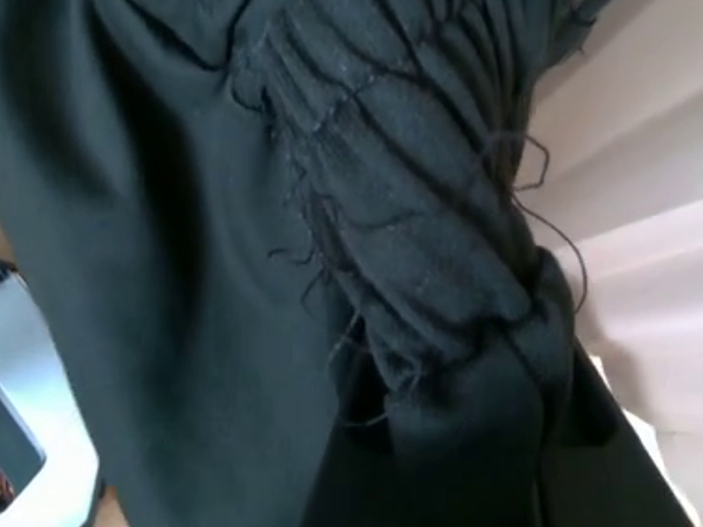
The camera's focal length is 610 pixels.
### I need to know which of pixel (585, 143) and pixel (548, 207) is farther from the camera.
It would be pixel (548, 207).

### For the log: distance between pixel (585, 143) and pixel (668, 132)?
My estimate is 171mm.

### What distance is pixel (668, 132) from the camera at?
Somewhere near 775mm.

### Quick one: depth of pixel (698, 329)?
The camera is 922mm from pixel (698, 329).

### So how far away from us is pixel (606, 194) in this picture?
It's 909mm away.

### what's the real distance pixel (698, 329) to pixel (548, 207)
Straight line: 336mm.

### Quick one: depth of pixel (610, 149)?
About 906mm from the camera.

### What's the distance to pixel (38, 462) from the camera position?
Close to 821mm.

